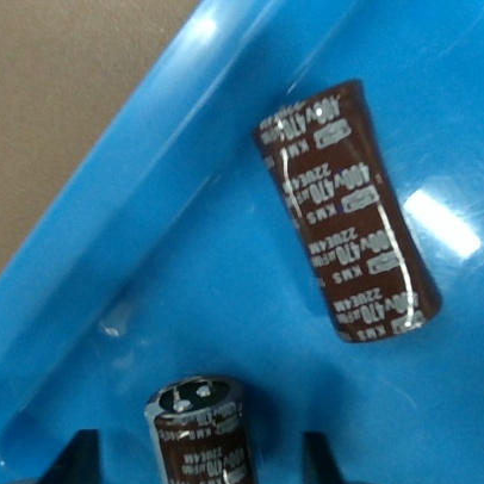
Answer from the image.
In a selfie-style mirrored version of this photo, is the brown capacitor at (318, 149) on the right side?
no

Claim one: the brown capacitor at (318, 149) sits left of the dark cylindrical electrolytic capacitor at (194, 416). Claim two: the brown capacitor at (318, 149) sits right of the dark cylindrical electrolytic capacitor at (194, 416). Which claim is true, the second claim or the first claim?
the second claim

